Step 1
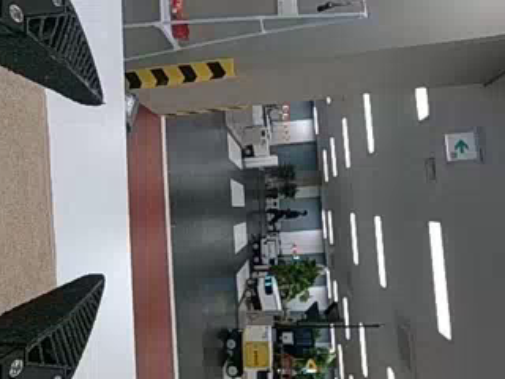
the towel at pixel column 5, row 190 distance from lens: 0.31 metres
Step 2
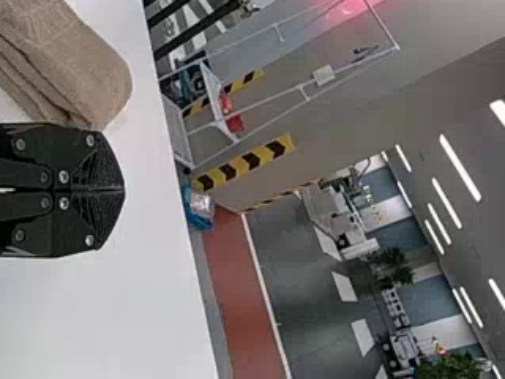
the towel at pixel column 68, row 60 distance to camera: 0.37 metres
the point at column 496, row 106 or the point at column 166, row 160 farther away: The point at column 496, row 106
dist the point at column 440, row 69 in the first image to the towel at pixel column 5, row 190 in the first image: 2.75 metres
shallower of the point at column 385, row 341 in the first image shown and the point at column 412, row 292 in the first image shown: The point at column 412, row 292 in the first image shown
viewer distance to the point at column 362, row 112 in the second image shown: 2.20 metres
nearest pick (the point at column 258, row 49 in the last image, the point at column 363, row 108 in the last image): The point at column 363, row 108 in the last image
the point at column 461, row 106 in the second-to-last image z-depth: 3.16 metres
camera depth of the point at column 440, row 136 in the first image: 3.60 metres
